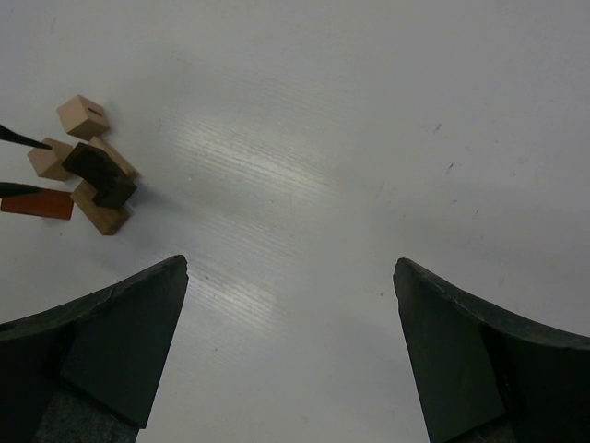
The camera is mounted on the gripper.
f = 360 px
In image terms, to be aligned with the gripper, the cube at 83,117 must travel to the right.
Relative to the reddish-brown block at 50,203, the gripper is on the right.
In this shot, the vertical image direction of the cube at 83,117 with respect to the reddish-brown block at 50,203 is up.
